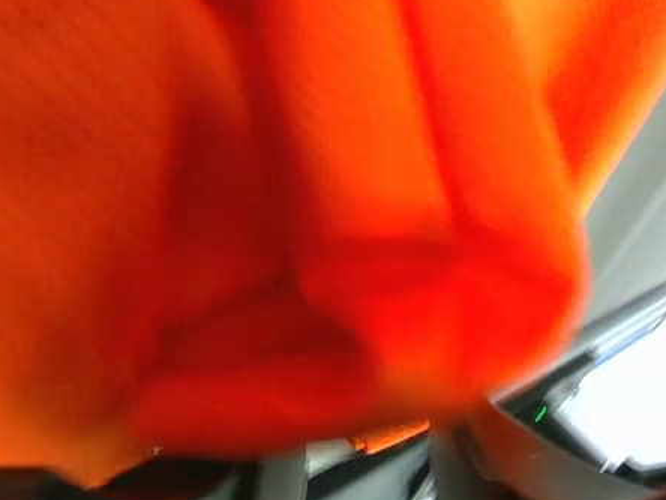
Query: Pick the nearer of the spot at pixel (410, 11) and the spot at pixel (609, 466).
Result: The spot at pixel (410, 11)
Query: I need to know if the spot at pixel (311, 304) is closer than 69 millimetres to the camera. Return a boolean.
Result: False
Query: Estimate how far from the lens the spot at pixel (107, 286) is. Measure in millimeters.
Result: Roughly 94 millimetres
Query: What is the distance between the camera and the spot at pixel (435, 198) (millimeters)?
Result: Roughly 94 millimetres
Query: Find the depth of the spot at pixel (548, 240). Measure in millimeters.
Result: Roughly 95 millimetres
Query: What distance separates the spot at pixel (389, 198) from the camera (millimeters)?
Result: Roughly 92 millimetres
